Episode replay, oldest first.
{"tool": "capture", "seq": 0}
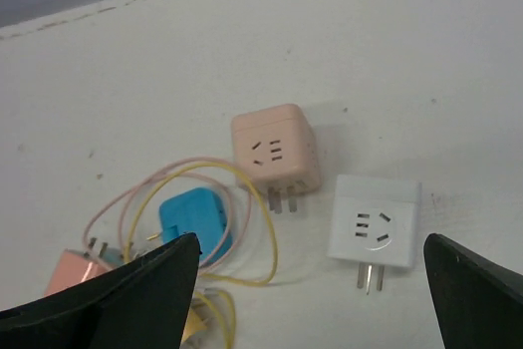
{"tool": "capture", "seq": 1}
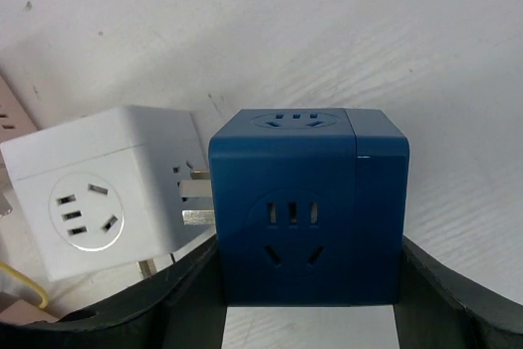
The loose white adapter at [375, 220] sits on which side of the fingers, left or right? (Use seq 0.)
right
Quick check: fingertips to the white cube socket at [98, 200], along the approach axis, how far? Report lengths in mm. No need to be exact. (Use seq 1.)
12
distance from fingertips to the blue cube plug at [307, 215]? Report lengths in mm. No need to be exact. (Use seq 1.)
33
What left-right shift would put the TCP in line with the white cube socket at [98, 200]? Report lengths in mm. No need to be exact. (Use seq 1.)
81 left
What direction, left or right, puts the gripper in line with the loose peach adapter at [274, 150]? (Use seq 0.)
left
